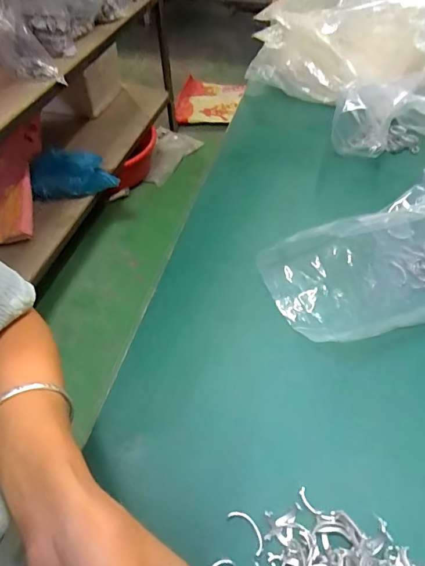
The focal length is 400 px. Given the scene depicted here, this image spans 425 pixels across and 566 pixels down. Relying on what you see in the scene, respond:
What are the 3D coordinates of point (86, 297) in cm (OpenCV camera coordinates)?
(-43.6, 4.9, 139.3)

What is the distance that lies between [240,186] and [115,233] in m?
1.035

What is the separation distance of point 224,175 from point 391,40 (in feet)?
1.348

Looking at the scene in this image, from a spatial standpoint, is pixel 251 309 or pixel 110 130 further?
pixel 110 130

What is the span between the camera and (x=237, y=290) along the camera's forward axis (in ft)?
1.458

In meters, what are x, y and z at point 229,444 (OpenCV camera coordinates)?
(0.015, 0.139, 0.347)

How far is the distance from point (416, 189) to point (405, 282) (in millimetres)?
123

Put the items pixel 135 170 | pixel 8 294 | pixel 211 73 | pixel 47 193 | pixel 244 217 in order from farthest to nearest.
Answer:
pixel 211 73, pixel 135 170, pixel 47 193, pixel 244 217, pixel 8 294

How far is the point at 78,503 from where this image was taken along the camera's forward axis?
0.216 m

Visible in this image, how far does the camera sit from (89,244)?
5.021 ft

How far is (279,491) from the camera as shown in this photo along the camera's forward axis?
1.061 ft

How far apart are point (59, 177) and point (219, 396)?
113.0 cm

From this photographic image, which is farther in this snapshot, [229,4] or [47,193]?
[229,4]

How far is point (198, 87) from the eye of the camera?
1.976 metres

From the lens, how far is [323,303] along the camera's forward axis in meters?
0.441

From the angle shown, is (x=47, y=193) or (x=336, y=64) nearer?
(x=336, y=64)

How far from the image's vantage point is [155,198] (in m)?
1.546

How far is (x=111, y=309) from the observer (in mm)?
1351

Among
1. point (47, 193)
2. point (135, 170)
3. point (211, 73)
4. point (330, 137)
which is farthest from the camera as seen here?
point (211, 73)

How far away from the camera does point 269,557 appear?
0.966ft

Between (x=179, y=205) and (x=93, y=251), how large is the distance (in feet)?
1.187

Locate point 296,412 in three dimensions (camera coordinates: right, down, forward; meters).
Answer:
(0.076, 0.116, 0.363)

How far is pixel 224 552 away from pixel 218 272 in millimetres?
266
